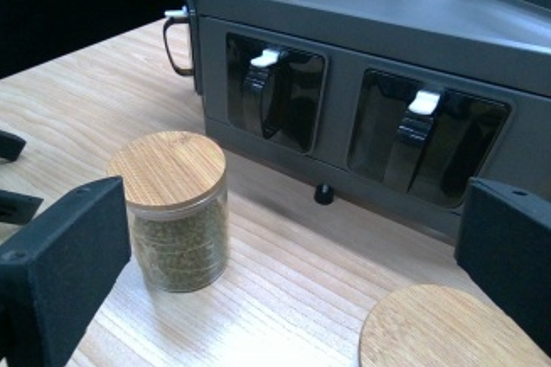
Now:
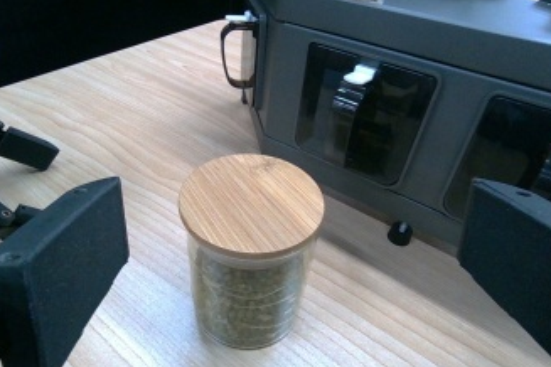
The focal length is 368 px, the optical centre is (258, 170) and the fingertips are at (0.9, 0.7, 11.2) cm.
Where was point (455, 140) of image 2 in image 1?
[348, 109]
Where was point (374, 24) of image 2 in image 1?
[276, 14]
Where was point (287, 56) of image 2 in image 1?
[210, 45]
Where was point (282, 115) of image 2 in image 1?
[215, 98]
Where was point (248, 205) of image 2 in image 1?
[162, 171]
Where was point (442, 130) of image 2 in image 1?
[337, 101]
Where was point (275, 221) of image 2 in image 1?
[181, 181]
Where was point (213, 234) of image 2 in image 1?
[129, 194]
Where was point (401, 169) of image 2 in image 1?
[312, 137]
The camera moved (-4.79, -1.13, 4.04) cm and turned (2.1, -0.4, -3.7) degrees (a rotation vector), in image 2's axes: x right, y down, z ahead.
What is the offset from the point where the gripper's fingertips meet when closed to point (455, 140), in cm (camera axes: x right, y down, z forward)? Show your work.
Same point in image 1: (348, 109)
Lens distortion: small
Corrected for the turn = (348, 109) rotated by (-2.1, 0.4, 3.7) degrees = (354, 129)
Parallax in x = 354 - 455 = -101 px
Pixels from centre = 354 - 258 = 96 px
Depth = (focal length × move right - pixels from centre × move ahead) / parallax = (368 × (-4.79) - 96 × 4.04) / (-101) = (-1762.72 - 387.84) / (-101) = -2150.56 / (-101) = 21.3 cm
Right of the camera = (x - centre x) × depth / focal length = (455 - 258) × 21.3 / 368 = 11.4 cm
Down from the camera = (y - centre y) × depth / focal length = (140 - 170) × 21.3 / 368 = -1.7 cm
From the fingertips = (right, down, depth) - fingertips = (11.4, -1.7, 21.3) - (0.9, 0.7, 11.2) = (10.5, -2.4, 10.1) cm
Between the fingers? no
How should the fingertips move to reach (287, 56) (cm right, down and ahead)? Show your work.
Same point in image 1: (210, 45)
Lens distortion: small
Corrected for the turn = (210, 45) rotated by (-2.1, 0.4, 3.7) degrees = (221, 57)
Parallax in x = 221 - 287 = -66 px
Pixels from centre = 221 - 258 = -37 px
Depth = (focal length × move right - pixels from centre × move ahead) / parallax = (368 × (-4.79) - (-37) × 4.04) / (-66) = (-1762.72 - (-149.48)) / (-66) = -1613.24 / (-66) = 24.4 cm
Right of the camera = (x - centre x) × depth / focal length = (287 - 258) × 24.4 / 368 = 1.9 cm
Down from the camera = (y - centre y) × depth / focal length = (56 - 170) × 24.4 / 368 = -7.6 cm
From the fingertips = (right, down, depth) - fingertips = (1.9, -7.6, 24.4) - (0.9, 0.7, 11.2) = (1.0, -8.3, 13.2) cm
Between the fingers? no
